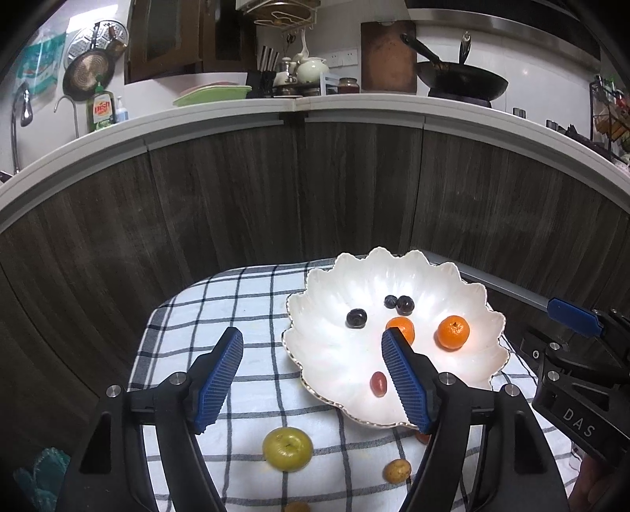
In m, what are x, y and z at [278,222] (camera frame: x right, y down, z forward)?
(-0.103, -0.142, 0.746)

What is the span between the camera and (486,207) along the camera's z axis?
0.427m

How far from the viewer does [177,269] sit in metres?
0.515

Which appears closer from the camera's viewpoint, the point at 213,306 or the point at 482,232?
the point at 213,306

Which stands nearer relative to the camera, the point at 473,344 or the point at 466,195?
the point at 473,344

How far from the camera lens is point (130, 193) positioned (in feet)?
1.189

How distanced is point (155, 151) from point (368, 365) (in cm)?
53.3

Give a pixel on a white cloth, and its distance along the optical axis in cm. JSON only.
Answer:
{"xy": [244, 299], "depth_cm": 39.4}

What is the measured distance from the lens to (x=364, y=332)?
0.323 meters

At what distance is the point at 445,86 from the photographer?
0.479 meters

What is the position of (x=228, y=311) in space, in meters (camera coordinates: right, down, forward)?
(-0.135, 0.071, 0.372)

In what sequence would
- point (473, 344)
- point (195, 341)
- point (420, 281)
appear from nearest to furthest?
1. point (473, 344)
2. point (195, 341)
3. point (420, 281)

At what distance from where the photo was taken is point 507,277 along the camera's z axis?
456 millimetres

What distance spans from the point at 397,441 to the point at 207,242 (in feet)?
1.847

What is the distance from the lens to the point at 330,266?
0.467 metres

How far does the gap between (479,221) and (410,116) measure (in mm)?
287

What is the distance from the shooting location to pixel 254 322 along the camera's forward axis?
13.90 inches

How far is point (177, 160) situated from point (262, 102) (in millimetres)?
264
